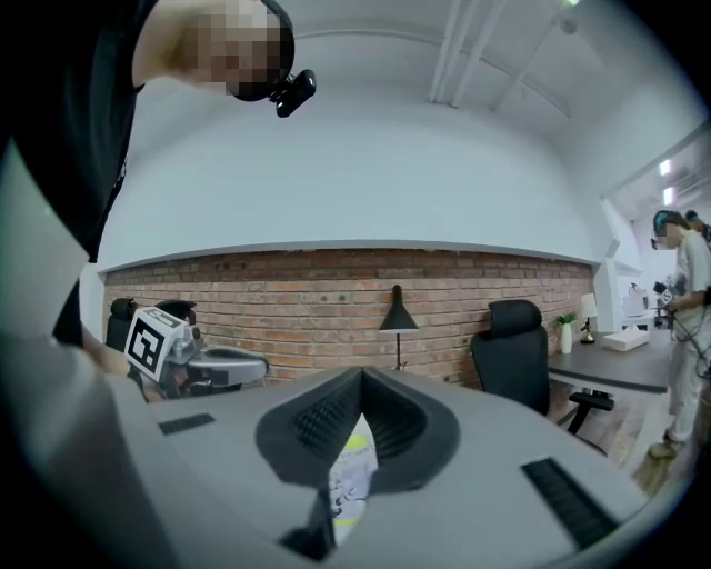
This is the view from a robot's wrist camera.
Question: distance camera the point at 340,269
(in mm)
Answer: 804 mm

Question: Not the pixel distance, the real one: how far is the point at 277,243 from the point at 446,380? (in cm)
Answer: 103.5 cm

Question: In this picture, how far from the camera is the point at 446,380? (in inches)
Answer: 28.1 in

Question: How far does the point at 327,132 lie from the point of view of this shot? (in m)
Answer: 0.806 m

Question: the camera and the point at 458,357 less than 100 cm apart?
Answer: Yes

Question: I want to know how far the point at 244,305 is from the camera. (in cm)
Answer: 76.2 cm

